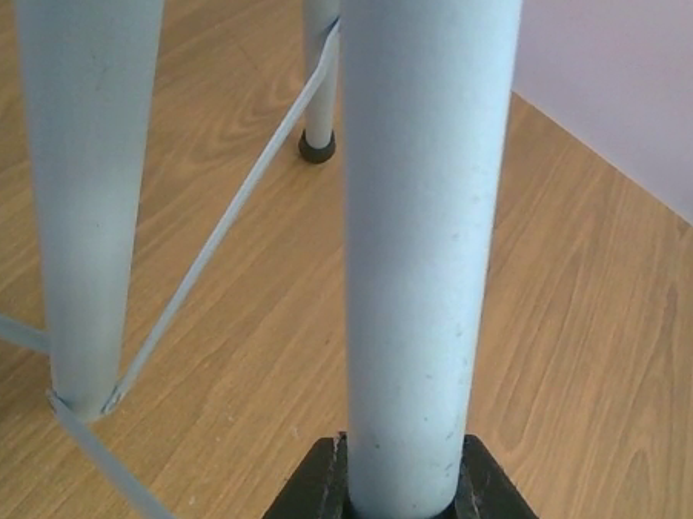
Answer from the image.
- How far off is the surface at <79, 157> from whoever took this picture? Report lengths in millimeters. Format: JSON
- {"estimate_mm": 114}
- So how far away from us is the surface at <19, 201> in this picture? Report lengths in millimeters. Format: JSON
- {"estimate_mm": 268}
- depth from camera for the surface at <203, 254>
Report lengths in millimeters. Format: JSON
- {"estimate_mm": 280}
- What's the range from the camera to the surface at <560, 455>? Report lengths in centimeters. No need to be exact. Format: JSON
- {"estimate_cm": 30}
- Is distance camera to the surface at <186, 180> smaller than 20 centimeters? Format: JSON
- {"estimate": false}
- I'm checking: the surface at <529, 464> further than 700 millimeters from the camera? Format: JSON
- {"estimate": false}
